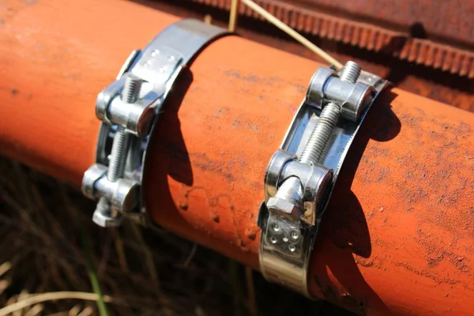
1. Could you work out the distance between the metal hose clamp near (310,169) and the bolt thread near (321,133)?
1.7 cm
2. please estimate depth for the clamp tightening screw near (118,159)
36.4 cm
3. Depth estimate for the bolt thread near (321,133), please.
32.9 cm
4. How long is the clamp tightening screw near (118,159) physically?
6.5 cm
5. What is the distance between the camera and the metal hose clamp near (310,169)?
32.0 cm
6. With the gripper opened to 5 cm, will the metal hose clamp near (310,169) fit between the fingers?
yes
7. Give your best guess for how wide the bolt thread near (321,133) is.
0.7 cm
